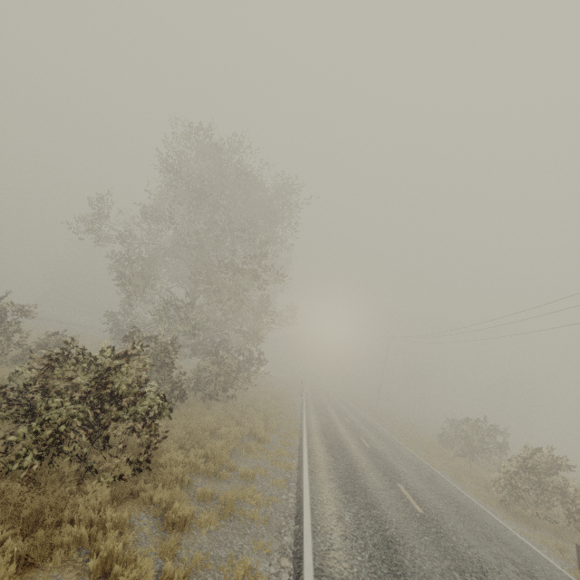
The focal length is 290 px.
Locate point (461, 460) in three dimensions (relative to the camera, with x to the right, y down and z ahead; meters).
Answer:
(11.00, 10.94, 18.58)

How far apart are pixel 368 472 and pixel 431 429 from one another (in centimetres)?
3194

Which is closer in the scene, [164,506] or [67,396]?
[164,506]

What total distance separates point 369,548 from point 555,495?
35.4 ft

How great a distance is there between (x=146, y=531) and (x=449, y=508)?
32.3 feet

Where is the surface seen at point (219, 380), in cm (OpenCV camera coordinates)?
(-404, 518, 1667)

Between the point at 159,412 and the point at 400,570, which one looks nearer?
the point at 400,570

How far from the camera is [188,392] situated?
58.3 ft

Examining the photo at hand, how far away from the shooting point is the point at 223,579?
469cm

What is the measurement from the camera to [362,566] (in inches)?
221

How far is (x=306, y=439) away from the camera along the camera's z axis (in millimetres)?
14461

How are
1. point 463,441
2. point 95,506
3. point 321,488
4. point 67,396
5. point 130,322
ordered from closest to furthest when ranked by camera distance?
point 95,506 < point 67,396 < point 321,488 < point 463,441 < point 130,322

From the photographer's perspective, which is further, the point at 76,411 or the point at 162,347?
the point at 162,347

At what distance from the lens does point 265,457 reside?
1091 centimetres

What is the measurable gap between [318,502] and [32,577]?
20.2 ft

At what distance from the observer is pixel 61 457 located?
588 cm

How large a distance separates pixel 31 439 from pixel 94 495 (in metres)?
1.60

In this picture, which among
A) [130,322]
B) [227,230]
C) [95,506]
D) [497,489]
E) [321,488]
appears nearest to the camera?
[95,506]

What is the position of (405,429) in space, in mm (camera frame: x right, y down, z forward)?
(11779, 14181, 29562)

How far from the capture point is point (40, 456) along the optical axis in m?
5.56
